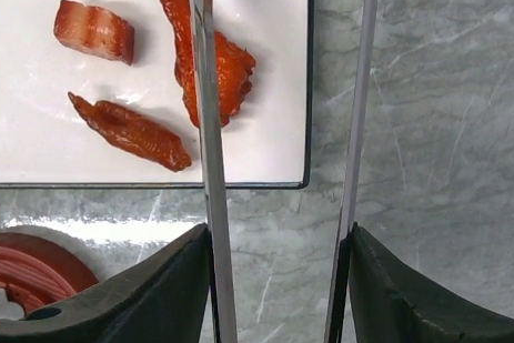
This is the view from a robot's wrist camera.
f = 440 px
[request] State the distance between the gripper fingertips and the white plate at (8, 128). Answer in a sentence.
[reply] I estimate 166 millimetres.
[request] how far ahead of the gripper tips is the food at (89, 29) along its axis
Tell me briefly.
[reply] 104 millimetres more.
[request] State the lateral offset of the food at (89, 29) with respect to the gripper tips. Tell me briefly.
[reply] Looks like 92 millimetres left.
